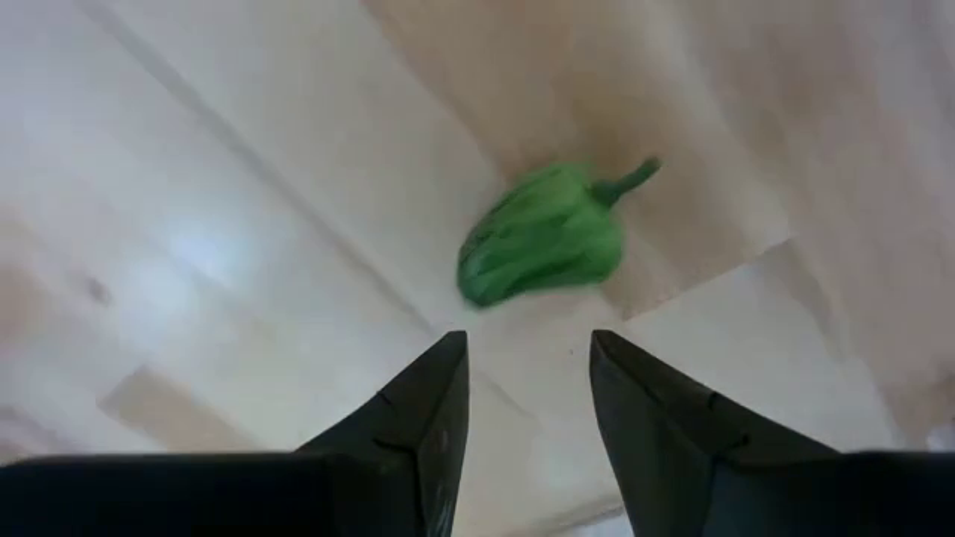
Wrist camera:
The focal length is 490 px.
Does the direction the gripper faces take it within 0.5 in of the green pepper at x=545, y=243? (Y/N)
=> N
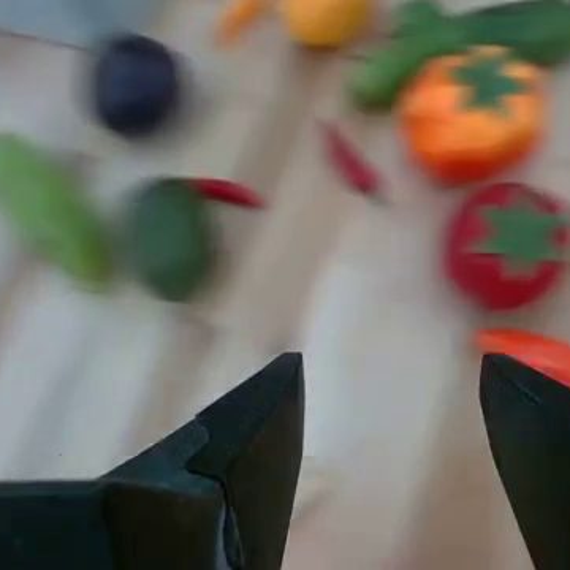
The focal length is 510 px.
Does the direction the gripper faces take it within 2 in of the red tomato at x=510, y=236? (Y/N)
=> N
